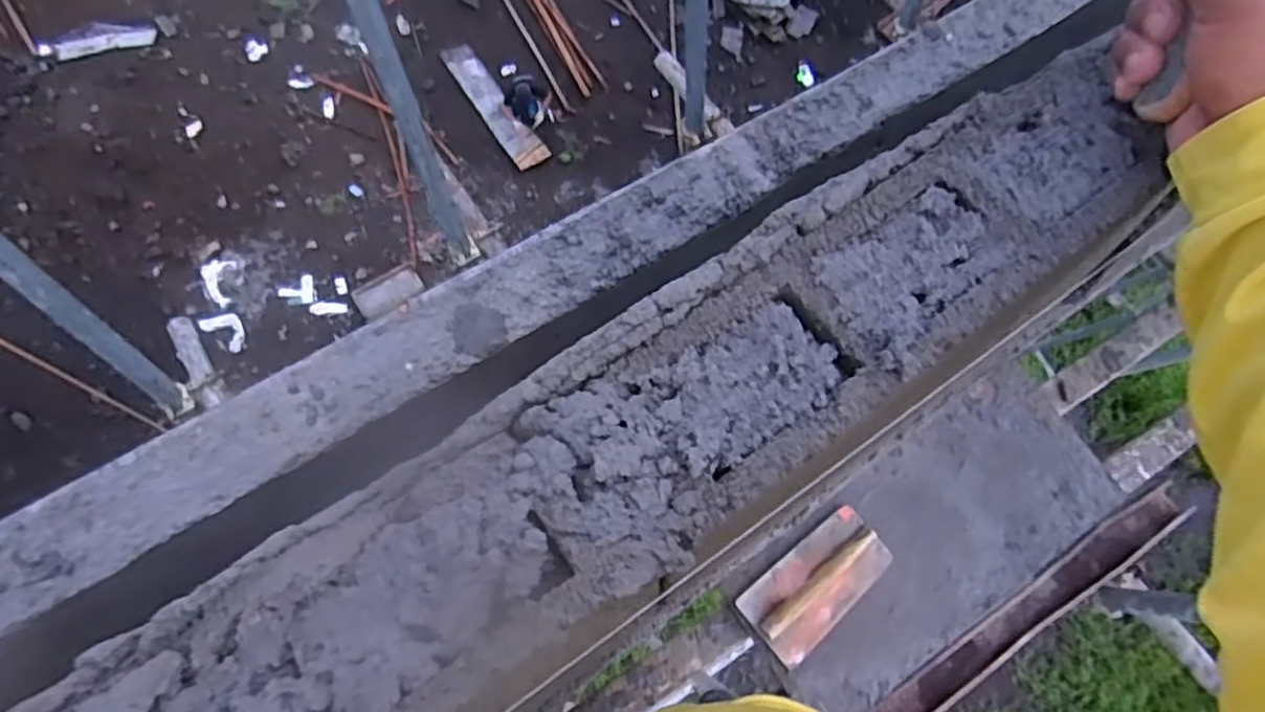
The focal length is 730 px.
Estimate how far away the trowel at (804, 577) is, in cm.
136.9
